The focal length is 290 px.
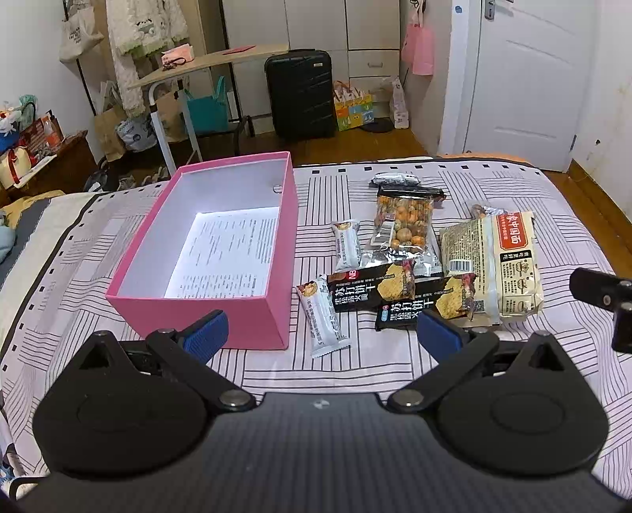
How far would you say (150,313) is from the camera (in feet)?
0.93

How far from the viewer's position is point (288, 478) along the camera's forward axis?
1.52 inches

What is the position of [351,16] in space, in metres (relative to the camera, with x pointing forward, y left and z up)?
(1.347, -0.188, 1.332)

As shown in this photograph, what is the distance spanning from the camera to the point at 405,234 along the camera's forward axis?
1.291ft

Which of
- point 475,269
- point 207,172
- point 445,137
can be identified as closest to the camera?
point 475,269

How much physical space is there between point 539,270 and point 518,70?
1.26 meters

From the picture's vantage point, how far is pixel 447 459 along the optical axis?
4.0 cm

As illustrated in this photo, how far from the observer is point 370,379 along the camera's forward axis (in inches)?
11.47

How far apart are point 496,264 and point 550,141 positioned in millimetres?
1589

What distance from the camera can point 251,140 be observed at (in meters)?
1.74

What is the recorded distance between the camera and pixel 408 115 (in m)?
1.70

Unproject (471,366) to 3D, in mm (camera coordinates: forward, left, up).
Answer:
(69, -42, -34)

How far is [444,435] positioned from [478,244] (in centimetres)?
34.3

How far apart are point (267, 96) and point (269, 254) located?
1.49 m

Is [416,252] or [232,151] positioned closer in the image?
[416,252]

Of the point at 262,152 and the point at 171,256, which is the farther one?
the point at 262,152

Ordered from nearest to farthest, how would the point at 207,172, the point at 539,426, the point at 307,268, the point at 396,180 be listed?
1. the point at 539,426
2. the point at 307,268
3. the point at 207,172
4. the point at 396,180

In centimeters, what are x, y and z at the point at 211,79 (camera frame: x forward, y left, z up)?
(153.7, 66.6, 101.7)

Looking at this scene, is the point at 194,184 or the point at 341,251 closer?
the point at 341,251

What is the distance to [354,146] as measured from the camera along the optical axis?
5.278ft

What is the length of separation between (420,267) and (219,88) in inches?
58.83

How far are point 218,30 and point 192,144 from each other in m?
0.80

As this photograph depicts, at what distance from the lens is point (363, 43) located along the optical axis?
1.48 metres
